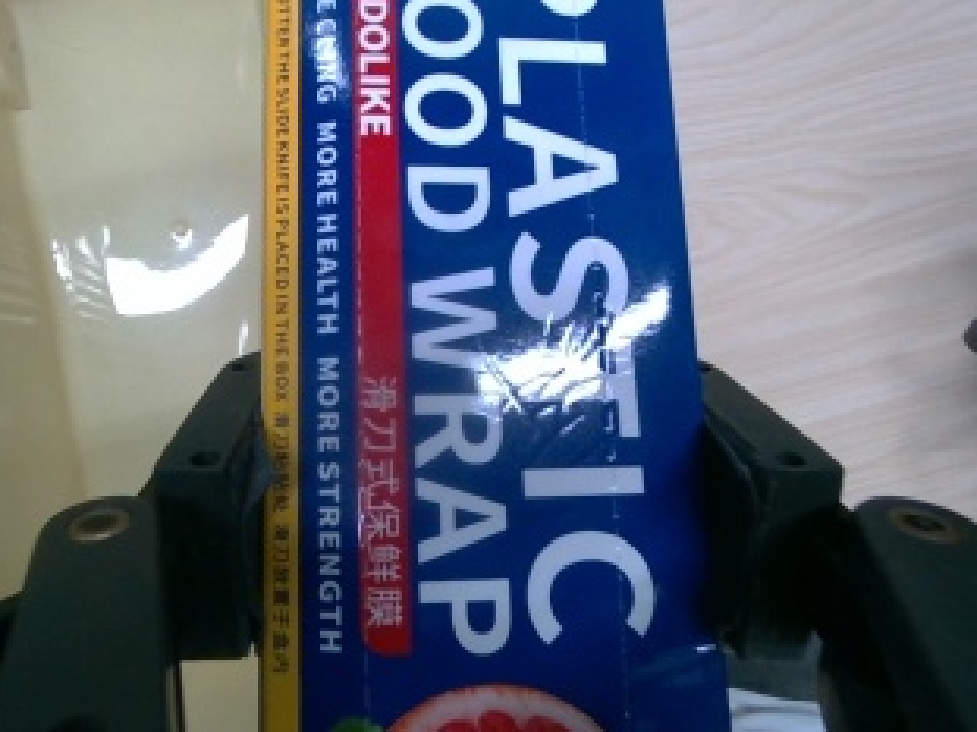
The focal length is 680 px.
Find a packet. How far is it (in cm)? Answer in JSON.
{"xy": [482, 384], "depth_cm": 8.5}
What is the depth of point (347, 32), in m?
0.09
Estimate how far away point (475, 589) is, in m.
0.08
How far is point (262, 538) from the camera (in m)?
0.08
